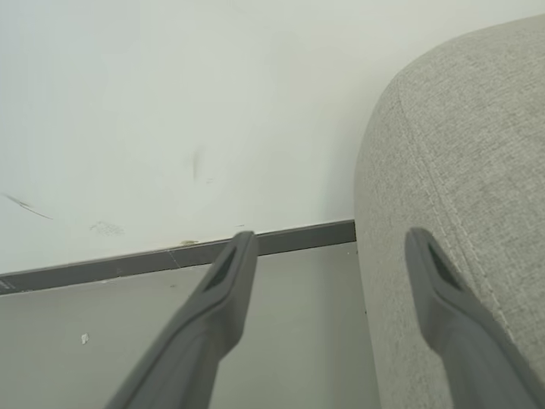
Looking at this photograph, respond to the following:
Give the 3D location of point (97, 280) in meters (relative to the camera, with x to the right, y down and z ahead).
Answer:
(-0.283, 0.124, 0.631)

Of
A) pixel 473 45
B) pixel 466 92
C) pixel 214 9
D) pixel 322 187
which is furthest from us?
pixel 322 187

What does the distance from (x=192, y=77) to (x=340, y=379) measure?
36.6cm

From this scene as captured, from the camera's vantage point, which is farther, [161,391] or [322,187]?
[322,187]

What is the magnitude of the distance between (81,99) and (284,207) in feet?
0.87

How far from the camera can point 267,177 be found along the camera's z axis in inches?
18.89

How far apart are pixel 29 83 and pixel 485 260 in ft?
1.49

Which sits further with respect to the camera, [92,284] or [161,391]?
[92,284]

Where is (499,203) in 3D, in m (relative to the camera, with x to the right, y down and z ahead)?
(0.085, -0.001, 0.132)

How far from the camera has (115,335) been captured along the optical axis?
1.776 feet

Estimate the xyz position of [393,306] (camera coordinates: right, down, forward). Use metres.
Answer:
(0.059, 0.049, 0.174)

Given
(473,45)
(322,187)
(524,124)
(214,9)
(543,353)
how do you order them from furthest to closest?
(322,187), (214,9), (473,45), (524,124), (543,353)

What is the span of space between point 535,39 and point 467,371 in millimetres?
206

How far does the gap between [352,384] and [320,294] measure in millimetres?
129

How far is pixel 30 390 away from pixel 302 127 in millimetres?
500

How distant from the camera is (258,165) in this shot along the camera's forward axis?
1.531 feet

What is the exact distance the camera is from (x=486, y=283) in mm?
119

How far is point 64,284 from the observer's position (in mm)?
641

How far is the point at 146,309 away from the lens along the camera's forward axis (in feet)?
1.84

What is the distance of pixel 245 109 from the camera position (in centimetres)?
41.6

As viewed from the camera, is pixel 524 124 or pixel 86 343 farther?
pixel 86 343

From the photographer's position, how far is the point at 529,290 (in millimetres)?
107

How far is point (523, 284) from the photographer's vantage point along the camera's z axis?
11.0 centimetres
